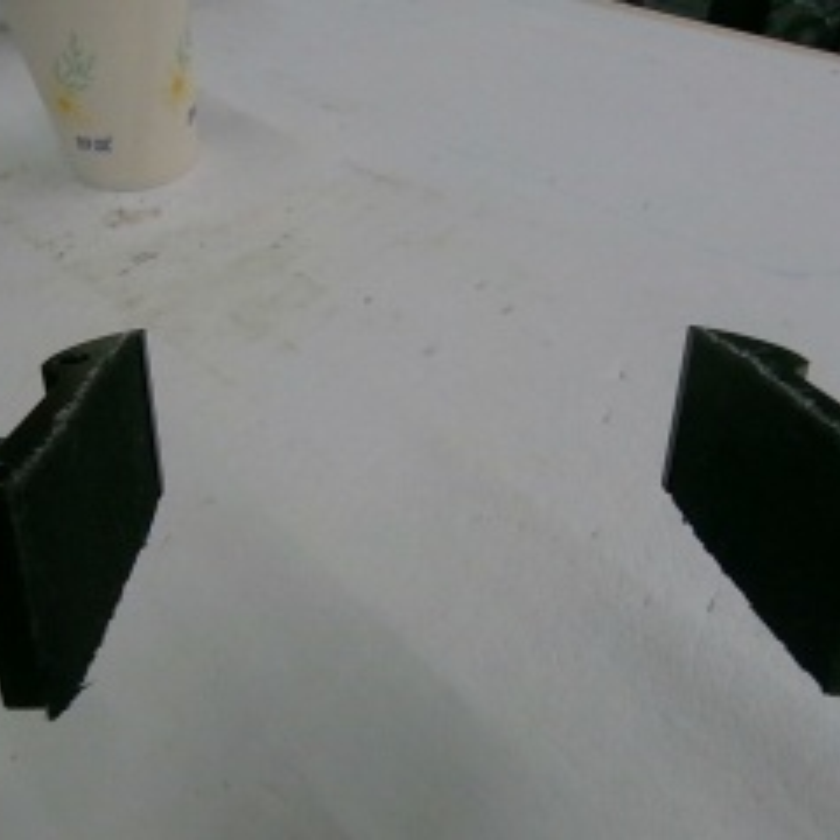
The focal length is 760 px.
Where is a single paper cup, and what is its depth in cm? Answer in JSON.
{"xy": [110, 85], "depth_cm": 27.1}
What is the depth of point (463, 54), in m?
0.397
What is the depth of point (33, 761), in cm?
14.6
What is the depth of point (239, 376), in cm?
22.3
